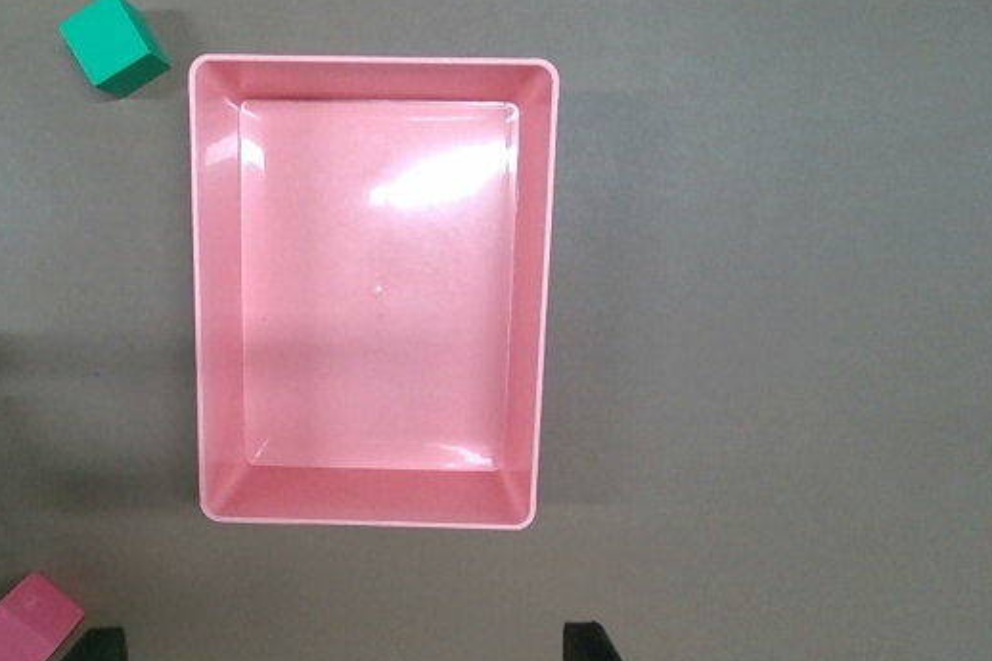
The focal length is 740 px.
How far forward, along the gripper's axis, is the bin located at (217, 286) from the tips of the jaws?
0.394 m
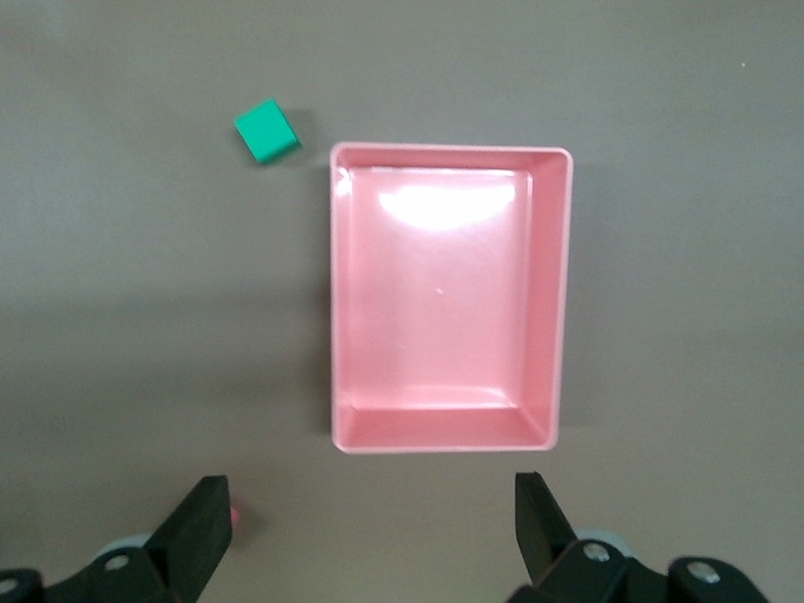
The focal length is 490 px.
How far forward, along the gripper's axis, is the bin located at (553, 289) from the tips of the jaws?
0.375 m
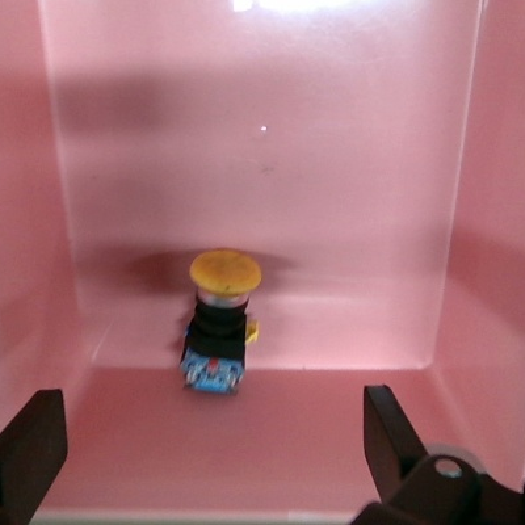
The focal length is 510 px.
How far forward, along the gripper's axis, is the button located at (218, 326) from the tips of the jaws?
0.117 m
